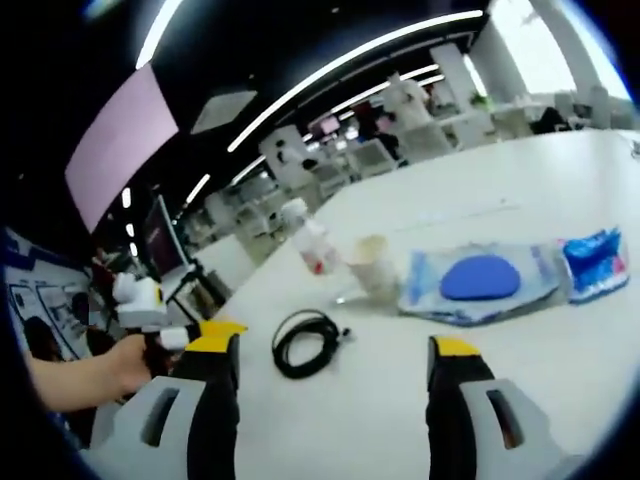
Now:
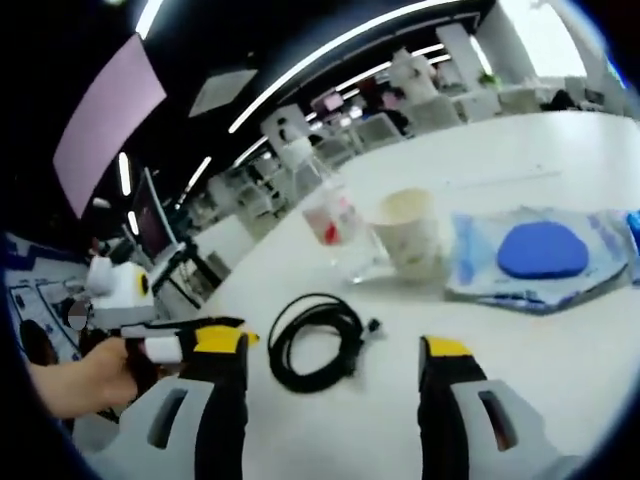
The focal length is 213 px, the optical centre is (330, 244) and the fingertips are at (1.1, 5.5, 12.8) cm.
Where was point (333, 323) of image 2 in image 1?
[319, 331]
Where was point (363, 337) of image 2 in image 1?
[338, 340]
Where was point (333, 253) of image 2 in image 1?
[321, 280]
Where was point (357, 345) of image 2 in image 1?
[334, 345]
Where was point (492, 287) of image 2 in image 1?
[433, 306]
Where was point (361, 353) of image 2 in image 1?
[337, 350]
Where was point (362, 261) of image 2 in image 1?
[343, 286]
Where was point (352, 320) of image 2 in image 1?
[332, 329]
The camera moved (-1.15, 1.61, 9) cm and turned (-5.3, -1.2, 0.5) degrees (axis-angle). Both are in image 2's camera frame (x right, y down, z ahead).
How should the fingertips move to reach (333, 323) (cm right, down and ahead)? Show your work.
Match in image 1: (319, 331)
Lens distortion: too large to triangulate
Depth by eye ≈ 20.7 cm
Right of the camera ≈ 0.3 cm
Down from the camera ≈ 8.1 cm
From the fingertips = (right, down, depth) − fingertips = (0.3, 8.1, 20.7) − (1.1, 5.5, 12.8) = (-0.8, 2.6, 7.9) cm
If I closed now, would that point be between the fingertips? no
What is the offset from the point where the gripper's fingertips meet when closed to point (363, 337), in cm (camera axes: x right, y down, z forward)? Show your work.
Match in image 1: (338, 340)
Lens distortion: too large to triangulate
Depth by eye ≈ 17.4 cm
Right of the camera ≈ 2.9 cm
Down from the camera ≈ 8.3 cm
From the fingertips = (right, down, depth) − fingertips = (2.9, 8.3, 17.4) − (1.1, 5.5, 12.8) = (1.8, 2.8, 4.6) cm
If I closed now, would that point be between the fingertips? no
